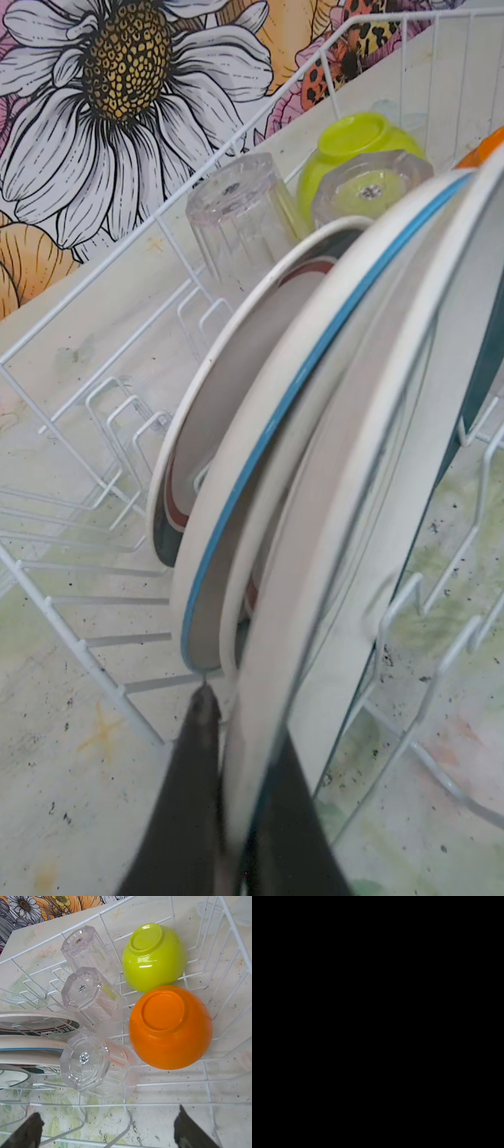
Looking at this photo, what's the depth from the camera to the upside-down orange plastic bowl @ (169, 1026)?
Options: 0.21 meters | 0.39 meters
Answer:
0.21 meters
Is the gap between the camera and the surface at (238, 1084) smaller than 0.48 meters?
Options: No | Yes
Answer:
Yes
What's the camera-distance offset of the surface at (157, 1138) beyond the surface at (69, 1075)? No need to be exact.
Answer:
0.05 meters
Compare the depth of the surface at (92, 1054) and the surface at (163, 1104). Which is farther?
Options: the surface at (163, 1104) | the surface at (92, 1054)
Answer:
the surface at (163, 1104)
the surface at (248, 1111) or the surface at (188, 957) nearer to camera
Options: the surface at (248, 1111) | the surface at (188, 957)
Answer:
the surface at (248, 1111)
